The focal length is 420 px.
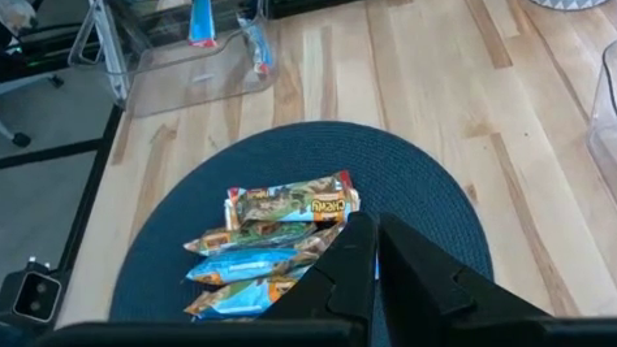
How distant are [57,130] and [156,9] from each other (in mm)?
1626

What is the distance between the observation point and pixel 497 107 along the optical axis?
0.468 meters

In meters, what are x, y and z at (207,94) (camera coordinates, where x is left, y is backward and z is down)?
(0.139, -0.600, -0.111)

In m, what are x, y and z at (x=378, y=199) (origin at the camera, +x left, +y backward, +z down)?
(-0.073, -0.441, 0.027)

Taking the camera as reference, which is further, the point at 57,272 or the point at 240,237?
the point at 57,272

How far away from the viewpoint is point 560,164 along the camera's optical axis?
0.409 metres

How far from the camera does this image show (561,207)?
1.264 feet

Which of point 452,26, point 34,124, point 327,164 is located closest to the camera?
point 327,164

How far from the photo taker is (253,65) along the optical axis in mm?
580

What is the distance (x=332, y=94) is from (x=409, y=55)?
116 millimetres

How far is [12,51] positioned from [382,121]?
654mm

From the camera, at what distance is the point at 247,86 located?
1.936 feet

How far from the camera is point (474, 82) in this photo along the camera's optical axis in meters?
0.496

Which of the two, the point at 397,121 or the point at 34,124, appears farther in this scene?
the point at 34,124

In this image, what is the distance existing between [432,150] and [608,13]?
0.994ft

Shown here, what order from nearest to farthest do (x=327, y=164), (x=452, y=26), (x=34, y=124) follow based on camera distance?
1. (x=327, y=164)
2. (x=452, y=26)
3. (x=34, y=124)

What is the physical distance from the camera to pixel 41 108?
219.3 cm

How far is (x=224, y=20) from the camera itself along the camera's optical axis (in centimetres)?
68.2

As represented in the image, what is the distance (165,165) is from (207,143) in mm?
59

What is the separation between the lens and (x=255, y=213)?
1.371 feet

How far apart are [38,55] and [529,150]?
2.611 ft

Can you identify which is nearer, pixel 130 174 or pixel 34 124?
pixel 130 174

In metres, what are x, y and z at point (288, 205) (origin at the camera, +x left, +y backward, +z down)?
(0.019, -0.416, 0.031)
